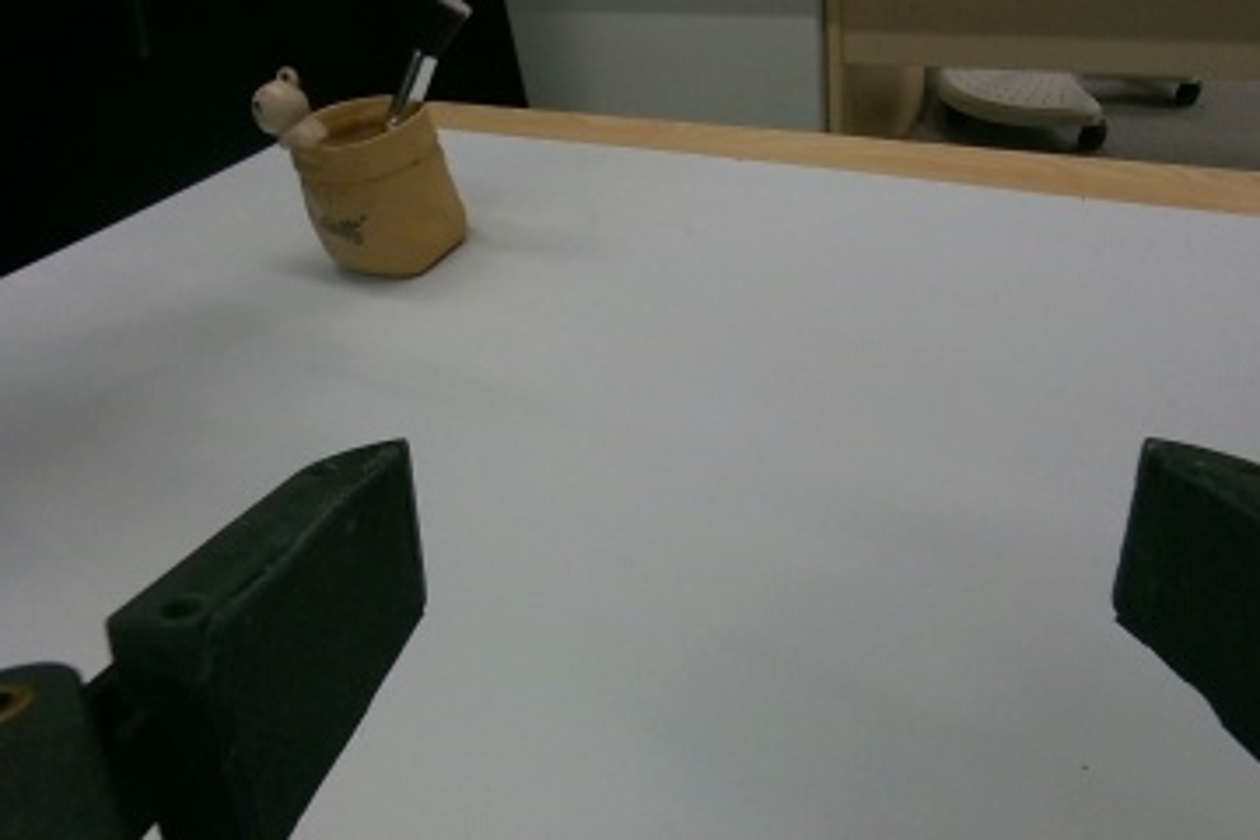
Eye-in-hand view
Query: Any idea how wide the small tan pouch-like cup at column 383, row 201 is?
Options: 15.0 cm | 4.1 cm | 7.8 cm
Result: 7.8 cm
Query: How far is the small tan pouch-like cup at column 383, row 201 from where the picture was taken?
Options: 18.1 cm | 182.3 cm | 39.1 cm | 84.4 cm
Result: 39.1 cm
